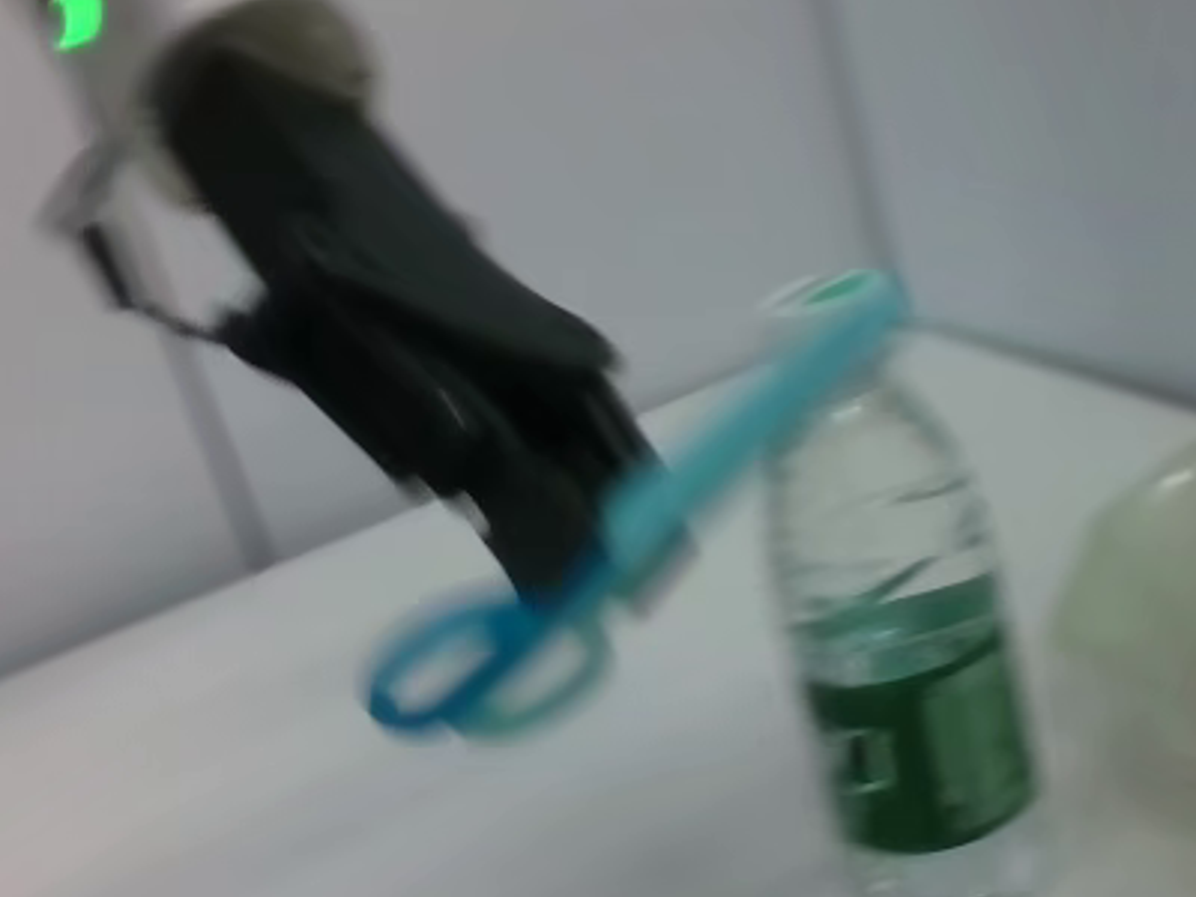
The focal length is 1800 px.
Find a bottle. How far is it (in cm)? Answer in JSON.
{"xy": [877, 509], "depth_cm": 45.3}
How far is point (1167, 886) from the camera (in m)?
0.491
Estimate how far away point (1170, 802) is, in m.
0.525
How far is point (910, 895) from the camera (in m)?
0.493
